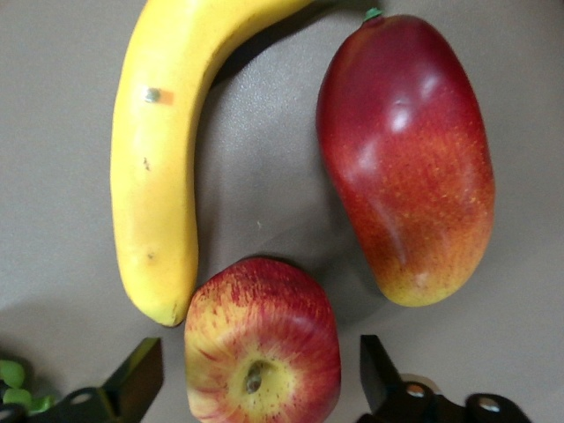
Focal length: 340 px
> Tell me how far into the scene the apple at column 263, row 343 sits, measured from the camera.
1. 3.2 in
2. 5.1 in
2
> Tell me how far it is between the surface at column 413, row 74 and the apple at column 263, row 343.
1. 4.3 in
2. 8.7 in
1
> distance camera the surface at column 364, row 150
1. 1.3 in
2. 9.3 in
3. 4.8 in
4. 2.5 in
3
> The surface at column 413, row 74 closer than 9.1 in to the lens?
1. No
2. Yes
2
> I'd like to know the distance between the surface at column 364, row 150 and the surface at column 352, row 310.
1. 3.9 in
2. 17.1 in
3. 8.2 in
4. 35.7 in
1
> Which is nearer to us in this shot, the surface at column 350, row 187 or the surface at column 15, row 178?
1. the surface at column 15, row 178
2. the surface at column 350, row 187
2
